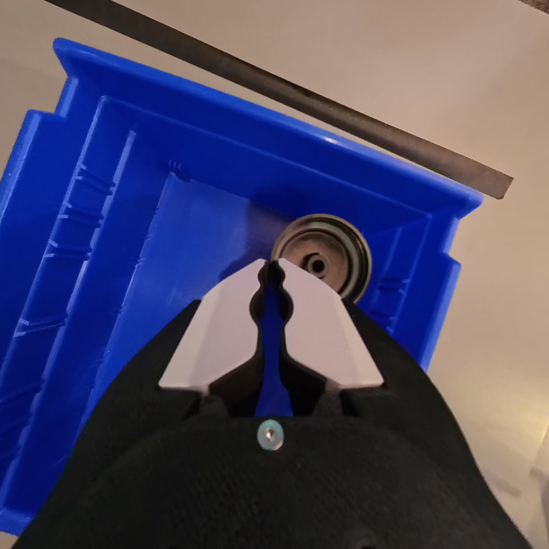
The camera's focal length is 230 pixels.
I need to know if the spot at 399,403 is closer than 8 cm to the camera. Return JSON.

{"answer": true}

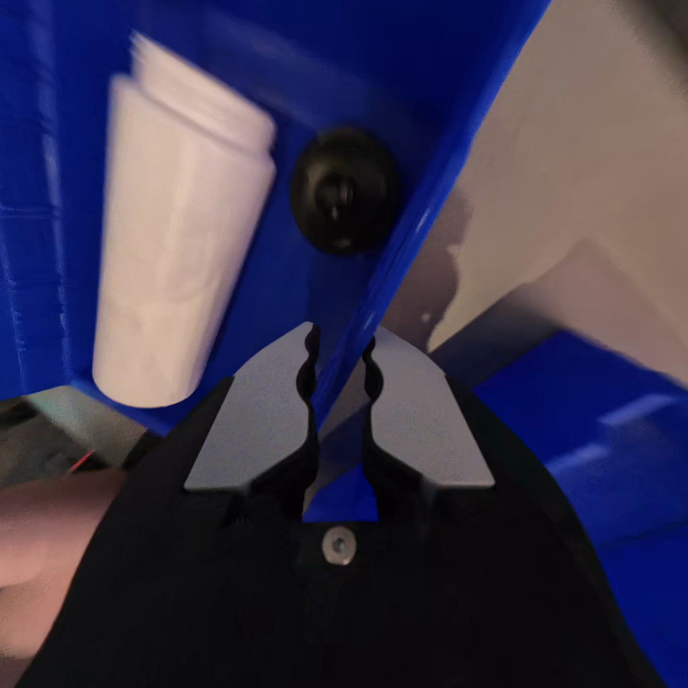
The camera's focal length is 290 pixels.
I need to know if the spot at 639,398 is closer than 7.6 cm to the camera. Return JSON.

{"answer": false}

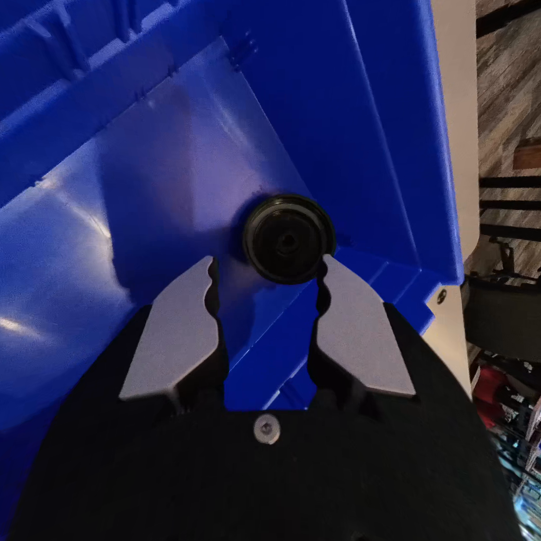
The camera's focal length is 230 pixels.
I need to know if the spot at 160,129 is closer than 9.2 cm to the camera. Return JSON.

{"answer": false}

